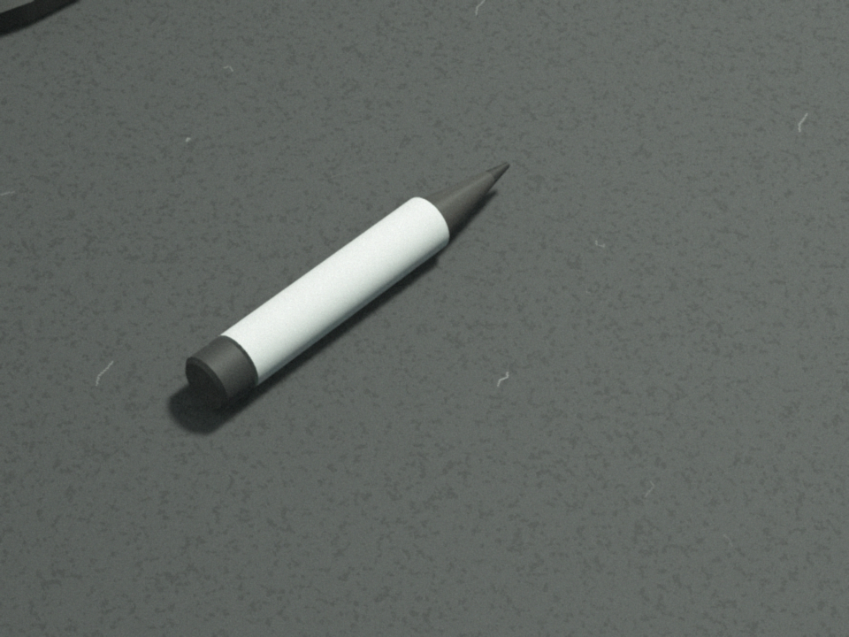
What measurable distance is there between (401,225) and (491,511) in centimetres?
7.2

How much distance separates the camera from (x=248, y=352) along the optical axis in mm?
410

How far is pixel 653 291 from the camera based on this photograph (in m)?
0.448

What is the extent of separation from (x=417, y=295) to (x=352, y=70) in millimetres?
75

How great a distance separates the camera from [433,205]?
0.443 meters

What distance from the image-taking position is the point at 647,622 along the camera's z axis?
0.391 m

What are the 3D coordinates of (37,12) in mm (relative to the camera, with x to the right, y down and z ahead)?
(-97, -77, 486)

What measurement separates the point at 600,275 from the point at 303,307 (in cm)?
7.4

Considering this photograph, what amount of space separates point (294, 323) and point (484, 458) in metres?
0.050

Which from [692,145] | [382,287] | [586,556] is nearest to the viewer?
[586,556]

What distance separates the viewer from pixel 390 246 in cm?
43.3

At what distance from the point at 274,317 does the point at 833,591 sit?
0.131 meters

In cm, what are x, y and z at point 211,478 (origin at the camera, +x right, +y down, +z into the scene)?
(-4.5, 3.3, 40.4)

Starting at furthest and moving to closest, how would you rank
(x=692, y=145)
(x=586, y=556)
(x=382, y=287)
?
(x=692, y=145), (x=382, y=287), (x=586, y=556)

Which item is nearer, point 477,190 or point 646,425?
point 646,425

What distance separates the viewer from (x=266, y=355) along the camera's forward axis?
41.3 cm

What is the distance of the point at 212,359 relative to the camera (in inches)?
16.03

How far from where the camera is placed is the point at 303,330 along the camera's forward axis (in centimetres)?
41.8

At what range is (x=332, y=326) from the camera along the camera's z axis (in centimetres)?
42.5

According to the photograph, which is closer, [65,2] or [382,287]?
[382,287]

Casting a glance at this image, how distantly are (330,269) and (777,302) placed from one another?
10.6cm

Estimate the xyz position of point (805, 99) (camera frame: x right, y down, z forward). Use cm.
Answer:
(9.8, -5.6, 49.4)
